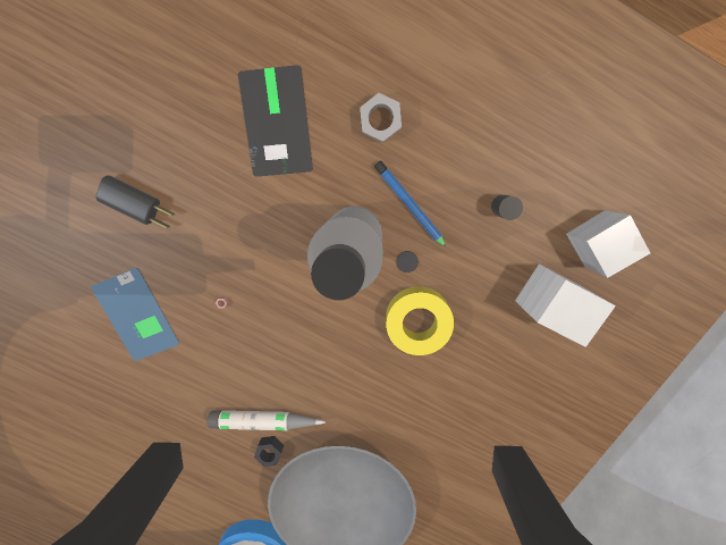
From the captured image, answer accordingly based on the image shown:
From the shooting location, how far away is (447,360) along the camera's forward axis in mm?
387

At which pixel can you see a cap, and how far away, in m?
[507, 207], 0.323 m

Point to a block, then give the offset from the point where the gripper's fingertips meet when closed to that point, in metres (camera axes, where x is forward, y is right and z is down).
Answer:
[564, 305], offset (0.191, 0.168, -0.030)

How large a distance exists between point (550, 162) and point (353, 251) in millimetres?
219

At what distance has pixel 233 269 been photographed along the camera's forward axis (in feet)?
1.22

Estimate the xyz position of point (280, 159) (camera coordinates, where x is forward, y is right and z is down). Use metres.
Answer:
(0.344, -0.072, -0.099)

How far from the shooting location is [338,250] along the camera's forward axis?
0.705ft

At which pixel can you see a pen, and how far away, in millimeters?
[408,202], 341 millimeters

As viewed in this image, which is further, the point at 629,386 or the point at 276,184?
the point at 629,386

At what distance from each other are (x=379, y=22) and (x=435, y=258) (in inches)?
7.90

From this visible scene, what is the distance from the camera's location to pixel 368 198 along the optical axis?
35.0 cm

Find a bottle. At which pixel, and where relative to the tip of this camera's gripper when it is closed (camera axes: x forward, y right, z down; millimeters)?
(342, 260), offset (96, -3, -63)

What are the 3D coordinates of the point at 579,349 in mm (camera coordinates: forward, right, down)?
(378, 208, 74)

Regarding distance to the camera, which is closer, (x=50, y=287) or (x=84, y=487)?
(x=50, y=287)

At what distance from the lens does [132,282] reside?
38.0 centimetres

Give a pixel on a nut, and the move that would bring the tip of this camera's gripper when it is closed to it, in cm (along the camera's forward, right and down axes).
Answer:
(378,103), offset (19.4, 2.0, -19.2)

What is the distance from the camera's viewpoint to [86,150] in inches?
13.81

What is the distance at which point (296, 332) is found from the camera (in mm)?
386

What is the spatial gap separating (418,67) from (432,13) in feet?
0.13

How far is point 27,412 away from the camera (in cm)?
42.4

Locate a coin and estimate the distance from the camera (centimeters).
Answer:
(407, 261), 36.1 centimeters

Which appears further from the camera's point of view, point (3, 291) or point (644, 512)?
point (644, 512)

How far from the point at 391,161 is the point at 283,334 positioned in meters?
0.19
